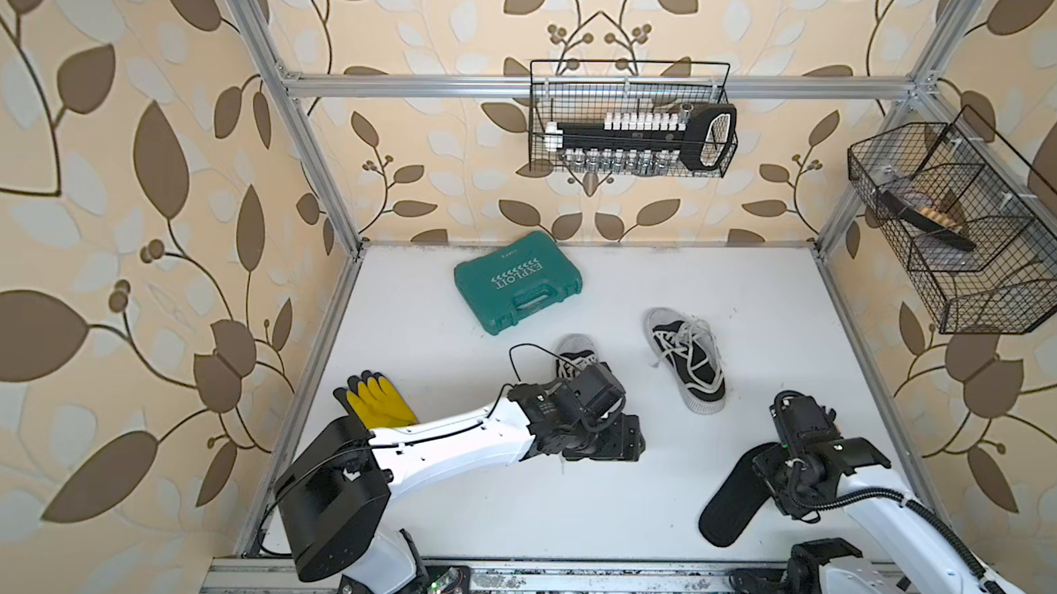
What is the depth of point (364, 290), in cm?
116.8
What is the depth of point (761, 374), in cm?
100.5
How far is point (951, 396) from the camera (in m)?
0.88
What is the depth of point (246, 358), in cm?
88.6
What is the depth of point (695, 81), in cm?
92.8
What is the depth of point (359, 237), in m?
1.26
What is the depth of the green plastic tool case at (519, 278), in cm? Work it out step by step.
Endpoints: (471, 301), (567, 254)
Physical size ≈ 24.8 cm
Size in pixels = √((567 - 471)² + (301 - 254)²) = 107 px
Focal length ≈ 490 px
Distance = focal length · physical size / size in pixels = 490 · 24.8 / 107 = 113.6 cm
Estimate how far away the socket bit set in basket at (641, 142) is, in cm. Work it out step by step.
Endpoints: (641, 112), (641, 172)
Physical size ≈ 10.7 cm
Size in pixels = 172 - 112 = 60 px
Distance = focal length · physical size / size in pixels = 490 · 10.7 / 60 = 87.4 cm
